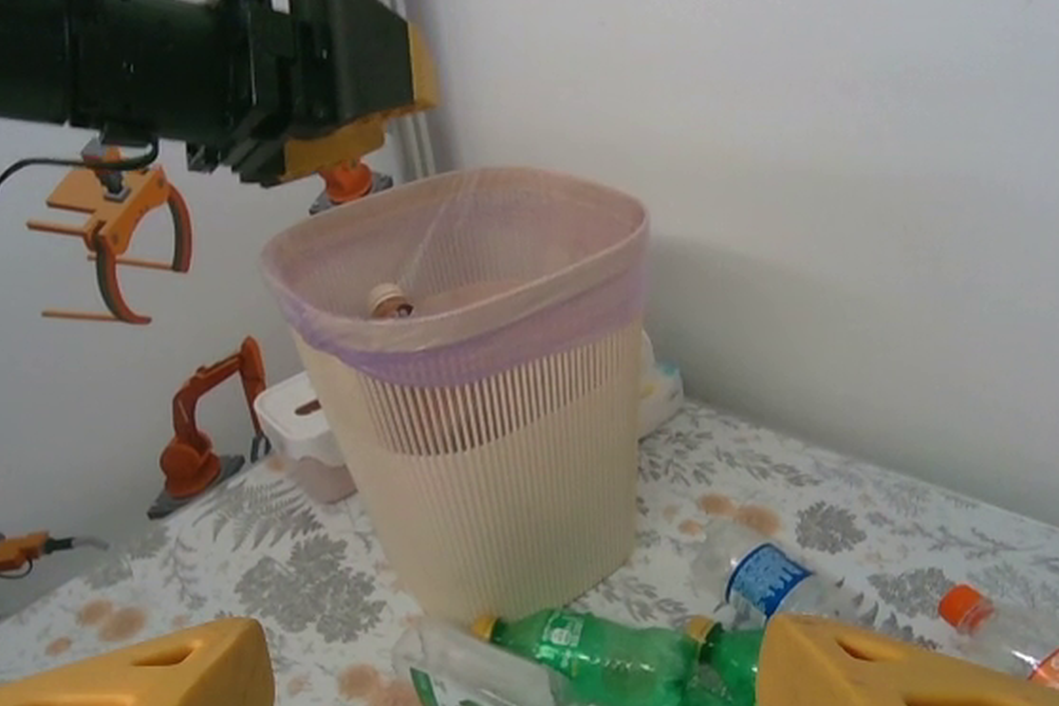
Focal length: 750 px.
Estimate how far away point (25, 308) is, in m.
0.695
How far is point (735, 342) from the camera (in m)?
0.812
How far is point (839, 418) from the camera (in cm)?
76.3
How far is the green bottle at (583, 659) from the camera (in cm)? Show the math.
True span ≈ 14.1 cm
Opposite edges: (491, 642), (689, 679)
Span in pixels = √((689 - 491)² + (679 - 642)²) = 201 px
Distance from the camera = focal length · true span / span in pixels = 750 · 14.1 / 201 = 52.6 cm
